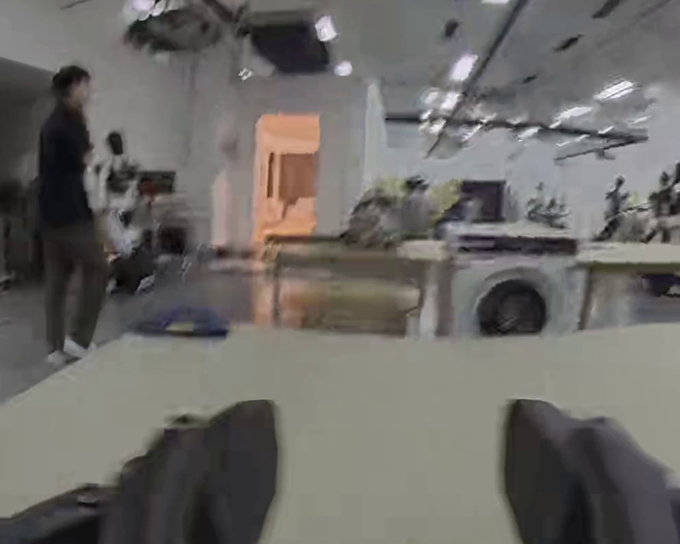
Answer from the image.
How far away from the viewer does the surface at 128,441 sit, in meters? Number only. 0.592
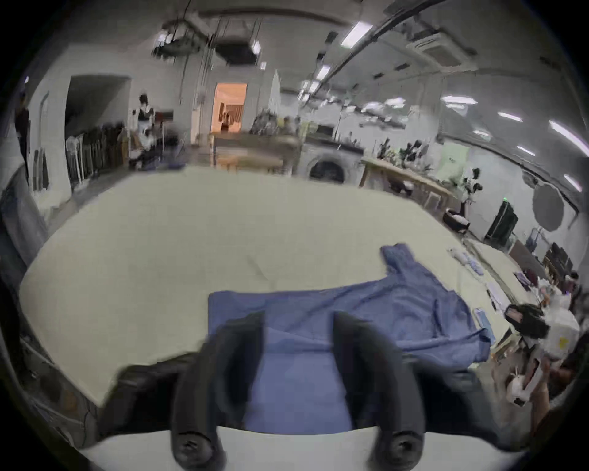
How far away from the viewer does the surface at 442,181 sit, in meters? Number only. 3.605
